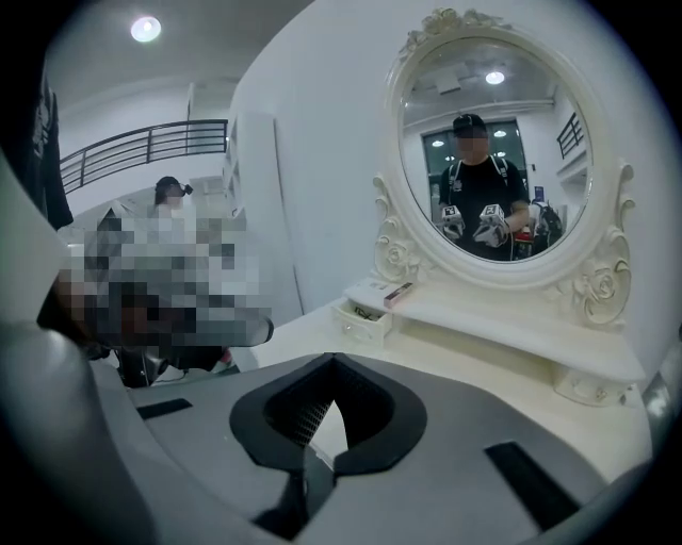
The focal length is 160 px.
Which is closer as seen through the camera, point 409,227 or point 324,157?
point 409,227

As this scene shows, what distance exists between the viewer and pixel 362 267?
0.616 meters

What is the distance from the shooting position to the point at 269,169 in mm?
848

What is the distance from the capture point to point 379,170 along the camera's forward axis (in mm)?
398

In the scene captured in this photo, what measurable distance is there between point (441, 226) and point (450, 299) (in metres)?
0.187

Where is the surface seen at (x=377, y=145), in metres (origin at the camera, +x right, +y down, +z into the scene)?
(0.104, -0.363, 0.375)

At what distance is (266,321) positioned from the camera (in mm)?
128

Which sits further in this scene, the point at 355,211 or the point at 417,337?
the point at 355,211

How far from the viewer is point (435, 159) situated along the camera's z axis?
316 mm

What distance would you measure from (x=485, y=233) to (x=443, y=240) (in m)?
0.100

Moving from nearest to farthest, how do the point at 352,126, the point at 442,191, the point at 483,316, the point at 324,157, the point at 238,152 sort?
the point at 483,316 < the point at 442,191 < the point at 352,126 < the point at 324,157 < the point at 238,152

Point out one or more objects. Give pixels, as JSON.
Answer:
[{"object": "drawer", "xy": [362, 316]}, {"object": "person", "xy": [168, 197]}]

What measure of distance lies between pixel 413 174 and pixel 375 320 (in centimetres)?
41.5

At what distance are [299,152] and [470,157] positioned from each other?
76.9 centimetres

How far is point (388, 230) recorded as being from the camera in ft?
1.468

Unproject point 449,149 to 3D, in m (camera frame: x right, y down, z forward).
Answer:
(0.260, -0.299, 0.284)

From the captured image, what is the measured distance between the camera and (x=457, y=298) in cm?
34.5

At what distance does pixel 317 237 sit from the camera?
31.01 inches
